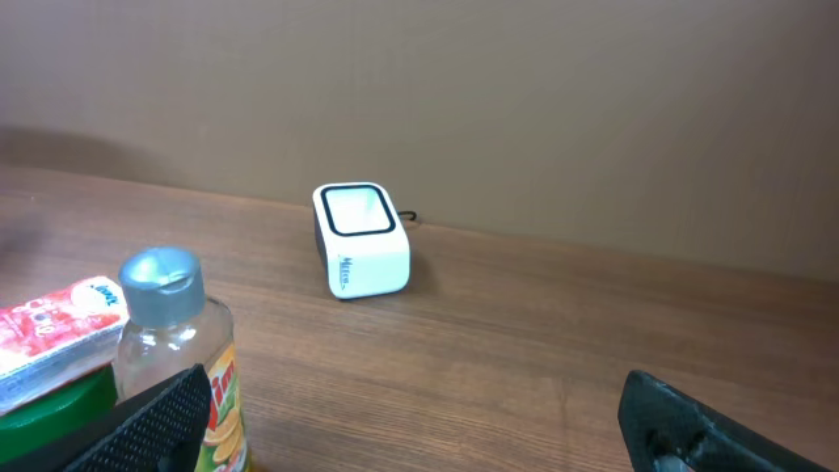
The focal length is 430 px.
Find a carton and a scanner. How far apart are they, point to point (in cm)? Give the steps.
Carton: at (53, 342), depth ≈ 20.9 cm
Scanner: at (361, 239), depth ≈ 44.6 cm
Difference across the image ≈ 13.3 cm
Depth difference = 44.6 - 20.9 = 23.7 cm
Distance = √(difference across the image² + depth difference²) = √(13.3² + 23.7²) = 27.2 cm
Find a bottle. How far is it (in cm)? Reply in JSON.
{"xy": [172, 361], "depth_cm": 18.7}
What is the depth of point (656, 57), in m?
0.500
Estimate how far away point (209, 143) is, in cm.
66.4
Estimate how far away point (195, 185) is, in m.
0.702
